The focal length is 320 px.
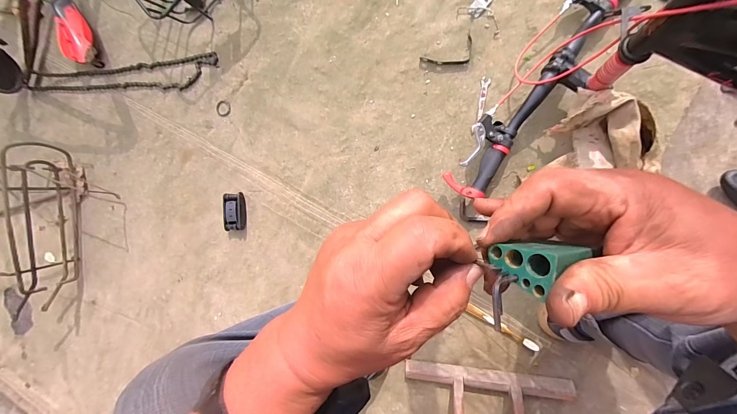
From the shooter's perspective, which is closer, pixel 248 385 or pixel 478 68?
pixel 248 385

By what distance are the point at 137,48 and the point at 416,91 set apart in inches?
26.16

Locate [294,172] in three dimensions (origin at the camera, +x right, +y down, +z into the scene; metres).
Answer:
(-0.168, -0.079, 0.722)

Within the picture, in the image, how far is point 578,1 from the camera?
23.36 inches

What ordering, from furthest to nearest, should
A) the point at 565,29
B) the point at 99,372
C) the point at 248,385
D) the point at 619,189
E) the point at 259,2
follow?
the point at 99,372 → the point at 259,2 → the point at 565,29 → the point at 248,385 → the point at 619,189

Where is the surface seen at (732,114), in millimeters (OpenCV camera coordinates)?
(675, -171, 587)

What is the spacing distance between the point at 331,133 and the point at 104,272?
67.0 centimetres

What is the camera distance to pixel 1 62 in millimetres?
712

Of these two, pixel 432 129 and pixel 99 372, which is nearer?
pixel 432 129

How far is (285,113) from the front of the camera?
71.9 cm

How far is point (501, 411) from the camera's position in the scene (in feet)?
2.149

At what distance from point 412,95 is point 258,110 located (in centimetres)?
35.1

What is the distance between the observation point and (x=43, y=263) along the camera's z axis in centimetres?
74.8

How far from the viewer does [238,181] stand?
73.5cm

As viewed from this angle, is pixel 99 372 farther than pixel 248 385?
Yes

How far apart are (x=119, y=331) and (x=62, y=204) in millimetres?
339

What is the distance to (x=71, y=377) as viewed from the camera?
0.816m

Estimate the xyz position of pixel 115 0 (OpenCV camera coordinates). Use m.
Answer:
(-0.592, -0.483, 0.739)

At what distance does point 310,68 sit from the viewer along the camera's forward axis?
2.312 feet

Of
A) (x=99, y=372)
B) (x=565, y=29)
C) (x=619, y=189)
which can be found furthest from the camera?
(x=99, y=372)

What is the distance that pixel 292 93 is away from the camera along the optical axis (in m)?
0.715

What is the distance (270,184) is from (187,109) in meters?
0.266

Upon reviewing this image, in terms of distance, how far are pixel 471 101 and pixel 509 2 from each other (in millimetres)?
209
